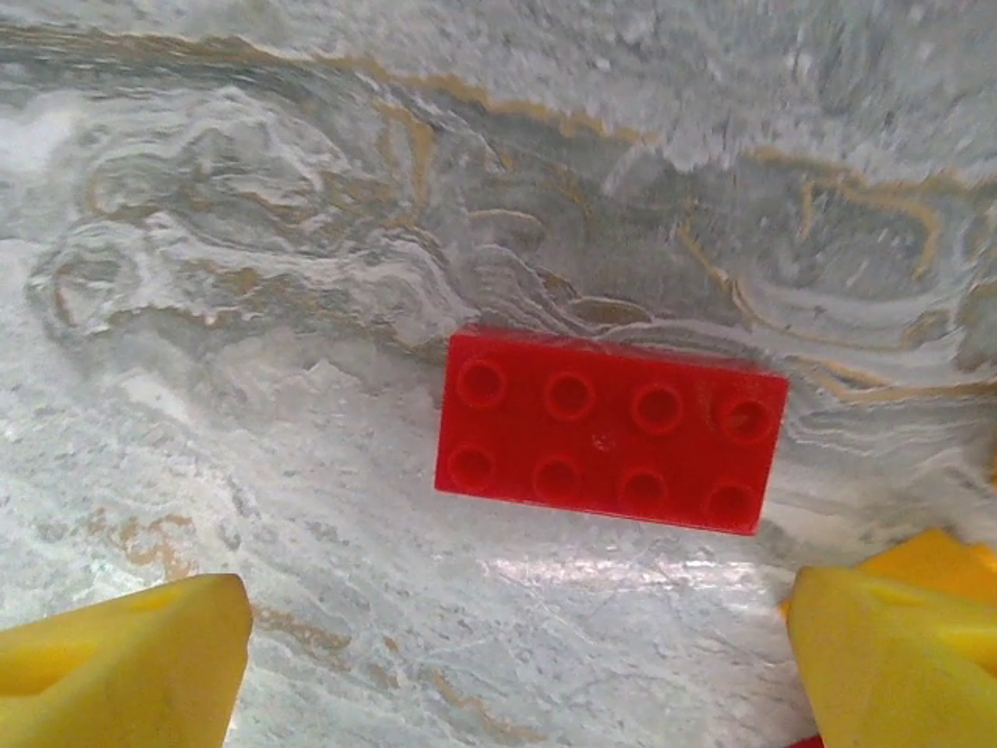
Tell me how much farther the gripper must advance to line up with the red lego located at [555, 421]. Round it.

3 cm

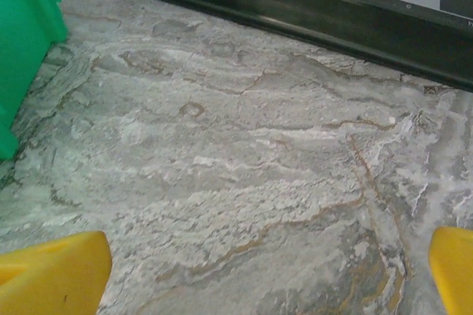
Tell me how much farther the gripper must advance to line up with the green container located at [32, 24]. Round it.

12 cm

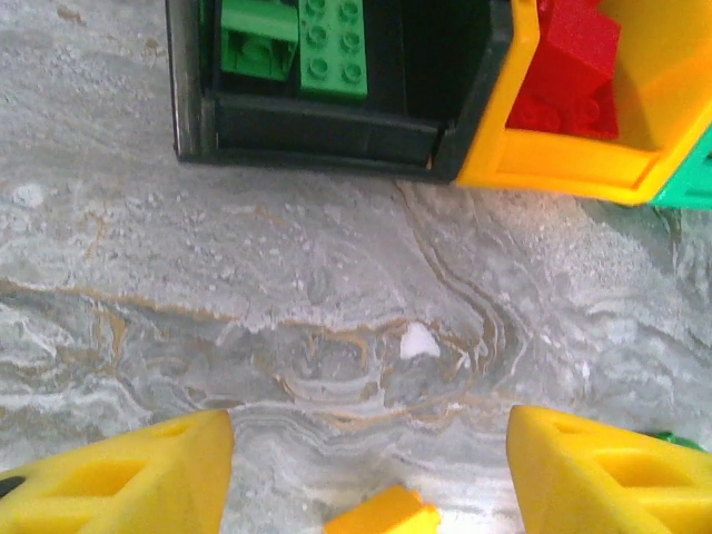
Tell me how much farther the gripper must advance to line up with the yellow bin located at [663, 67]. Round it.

18 cm

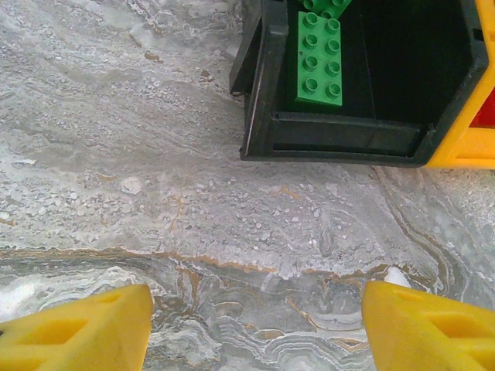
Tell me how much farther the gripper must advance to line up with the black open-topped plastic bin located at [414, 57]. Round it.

14 cm

